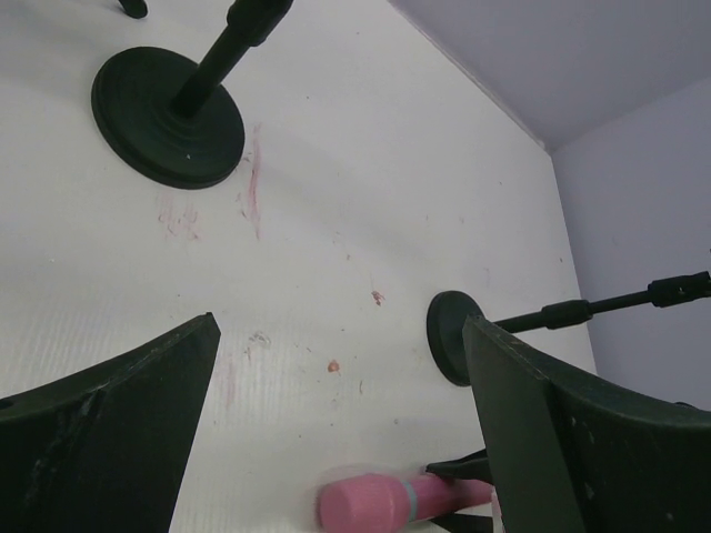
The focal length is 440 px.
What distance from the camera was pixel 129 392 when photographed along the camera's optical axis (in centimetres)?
9.3

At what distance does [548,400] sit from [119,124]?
0.30 metres

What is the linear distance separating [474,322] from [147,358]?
0.09 meters

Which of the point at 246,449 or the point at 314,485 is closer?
the point at 246,449

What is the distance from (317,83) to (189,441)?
0.42 m

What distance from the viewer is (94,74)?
29.7cm

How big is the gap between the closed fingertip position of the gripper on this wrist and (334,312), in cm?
23.8

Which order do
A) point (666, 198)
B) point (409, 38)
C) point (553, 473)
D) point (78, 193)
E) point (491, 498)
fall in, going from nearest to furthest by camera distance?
point (553, 473)
point (78, 193)
point (491, 498)
point (409, 38)
point (666, 198)

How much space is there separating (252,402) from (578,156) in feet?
3.04

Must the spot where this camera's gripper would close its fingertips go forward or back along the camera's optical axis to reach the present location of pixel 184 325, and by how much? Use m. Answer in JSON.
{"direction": "back", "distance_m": 0.019}

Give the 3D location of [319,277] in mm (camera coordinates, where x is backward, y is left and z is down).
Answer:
(-385, 35, 5)

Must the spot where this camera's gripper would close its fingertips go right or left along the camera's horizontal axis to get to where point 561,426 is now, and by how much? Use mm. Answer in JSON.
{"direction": "right", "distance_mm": 44}

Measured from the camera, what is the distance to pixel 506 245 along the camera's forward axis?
2.197 ft

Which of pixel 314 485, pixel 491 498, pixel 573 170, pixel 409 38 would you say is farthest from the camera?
pixel 573 170

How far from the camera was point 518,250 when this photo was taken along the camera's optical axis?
2.281 feet

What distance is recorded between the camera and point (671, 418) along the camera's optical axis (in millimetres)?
63

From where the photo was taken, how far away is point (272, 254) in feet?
1.17

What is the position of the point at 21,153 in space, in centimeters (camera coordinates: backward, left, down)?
(-25.3, 19.8, -6.9)

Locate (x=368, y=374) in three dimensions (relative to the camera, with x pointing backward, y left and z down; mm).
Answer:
(-392, -9, 93)

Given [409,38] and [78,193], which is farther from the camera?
[409,38]

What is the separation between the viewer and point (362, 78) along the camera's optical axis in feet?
1.74

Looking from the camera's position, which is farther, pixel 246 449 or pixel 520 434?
pixel 246 449

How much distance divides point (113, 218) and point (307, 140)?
8.13 inches

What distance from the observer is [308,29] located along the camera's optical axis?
1.577ft

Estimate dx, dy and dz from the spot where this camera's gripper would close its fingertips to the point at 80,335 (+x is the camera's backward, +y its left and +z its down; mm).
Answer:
(-97, 153, 18)

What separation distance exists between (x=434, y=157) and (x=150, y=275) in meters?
0.43

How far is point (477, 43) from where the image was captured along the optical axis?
28.92 inches
